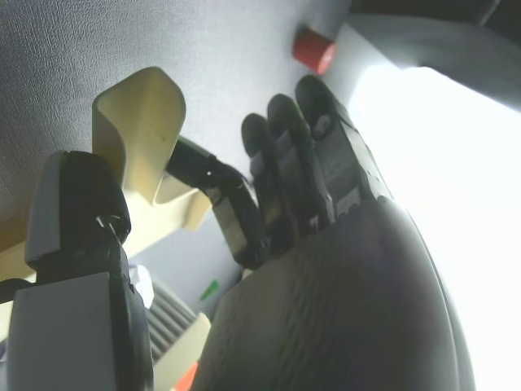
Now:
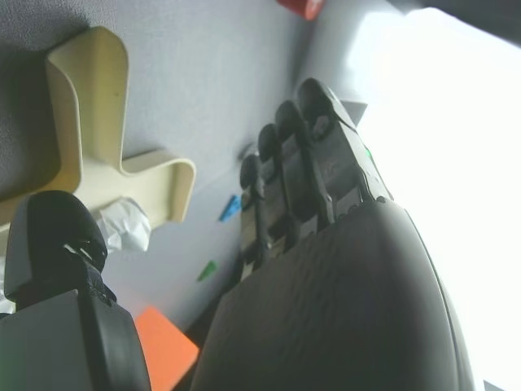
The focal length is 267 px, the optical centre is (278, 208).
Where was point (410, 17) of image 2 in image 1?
[407, 72]
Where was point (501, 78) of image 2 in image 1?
[486, 126]
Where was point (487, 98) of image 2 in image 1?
[474, 142]
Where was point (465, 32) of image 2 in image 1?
[454, 88]
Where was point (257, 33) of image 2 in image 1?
[274, 84]
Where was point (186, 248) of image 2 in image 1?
[194, 268]
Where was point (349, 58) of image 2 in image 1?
[352, 102]
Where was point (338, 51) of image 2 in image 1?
[342, 96]
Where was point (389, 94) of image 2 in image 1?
[387, 133]
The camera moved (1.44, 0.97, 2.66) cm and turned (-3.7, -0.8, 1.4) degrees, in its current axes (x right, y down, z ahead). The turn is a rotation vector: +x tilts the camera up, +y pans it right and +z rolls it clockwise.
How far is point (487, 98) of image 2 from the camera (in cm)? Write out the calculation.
Match in image 1: (474, 142)
Lens distortion: small
Corrected for the turn = (474, 142) rotated by (3.7, 0.8, -1.4) degrees = (482, 118)
Disparity in y = 118 - 98 = 20 px
Pixels from centre = 118 - 208 = -90 px
Depth = (focal length * move down - pixels from centre * move ahead) / disparity = (267 * 0.97 - (-90) * 2.66) / 20 = (258.99 - (-239.4)) / 20 = 498.39 / 20 = 24.9 cm
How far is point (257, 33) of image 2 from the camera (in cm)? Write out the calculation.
Match in image 1: (274, 84)
Lens distortion: small
Corrected for the turn = (274, 84) rotated by (3.7, 0.8, -1.4) degrees = (274, 62)
Disparity in y = 62 - 33 = 29 px
Pixels from centre = 62 - 208 = -146 px
Depth = (focal length * move down - pixels from centre * move ahead) / disparity = (267 * 0.97 - (-146) * 2.66) / 29 = (258.99 - (-388.36)) / 29 = 647.35 / 29 = 22.3 cm
